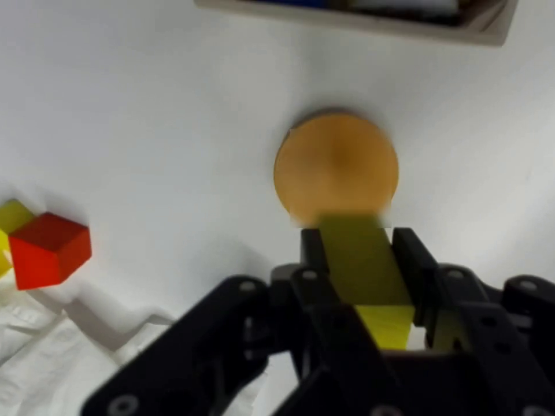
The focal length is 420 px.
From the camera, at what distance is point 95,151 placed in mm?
275

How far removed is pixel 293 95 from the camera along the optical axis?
246 millimetres

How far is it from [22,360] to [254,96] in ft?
0.793

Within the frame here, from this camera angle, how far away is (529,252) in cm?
26.7

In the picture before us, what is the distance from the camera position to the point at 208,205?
11.03 inches

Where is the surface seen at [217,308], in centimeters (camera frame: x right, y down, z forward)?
(-1.6, 2.6, 10.9)

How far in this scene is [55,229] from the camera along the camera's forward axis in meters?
0.282

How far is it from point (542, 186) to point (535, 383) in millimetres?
211

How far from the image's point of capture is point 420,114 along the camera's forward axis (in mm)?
242

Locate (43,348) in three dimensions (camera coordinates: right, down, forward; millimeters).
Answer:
(-161, 97, 293)

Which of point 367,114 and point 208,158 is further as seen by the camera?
point 208,158

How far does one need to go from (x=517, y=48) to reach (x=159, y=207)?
0.230 meters

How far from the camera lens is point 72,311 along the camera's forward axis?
1.075 feet

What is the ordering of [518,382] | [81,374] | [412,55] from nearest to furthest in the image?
[518,382]
[412,55]
[81,374]

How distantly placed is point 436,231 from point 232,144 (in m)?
0.140

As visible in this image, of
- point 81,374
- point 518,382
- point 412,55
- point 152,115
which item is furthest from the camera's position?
point 81,374

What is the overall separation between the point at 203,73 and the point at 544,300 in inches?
8.04

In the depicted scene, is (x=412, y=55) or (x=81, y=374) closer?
(x=412, y=55)

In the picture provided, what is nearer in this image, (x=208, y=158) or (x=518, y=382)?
(x=518, y=382)

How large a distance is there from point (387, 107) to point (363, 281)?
0.132m

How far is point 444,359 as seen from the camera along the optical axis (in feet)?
0.309

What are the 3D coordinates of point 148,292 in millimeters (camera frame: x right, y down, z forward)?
(-95, 62, 313)

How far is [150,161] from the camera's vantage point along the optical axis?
27.3cm
